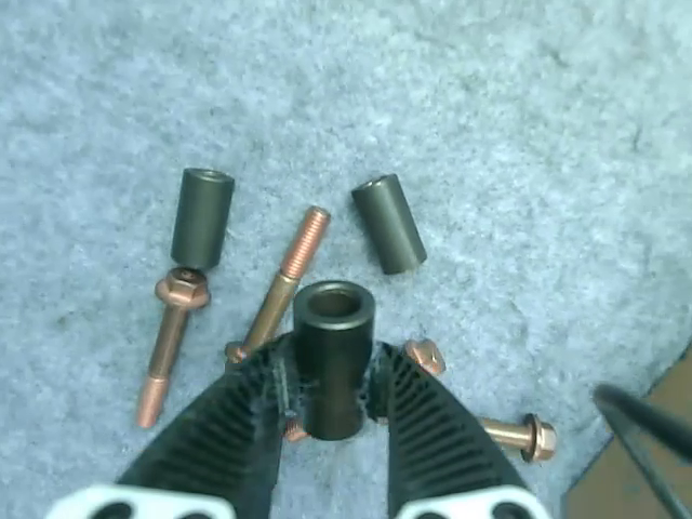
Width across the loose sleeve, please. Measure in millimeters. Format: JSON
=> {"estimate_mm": 17}
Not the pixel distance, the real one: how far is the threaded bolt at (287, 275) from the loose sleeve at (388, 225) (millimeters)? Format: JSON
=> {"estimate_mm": 44}
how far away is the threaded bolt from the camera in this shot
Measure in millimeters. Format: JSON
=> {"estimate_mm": 185}
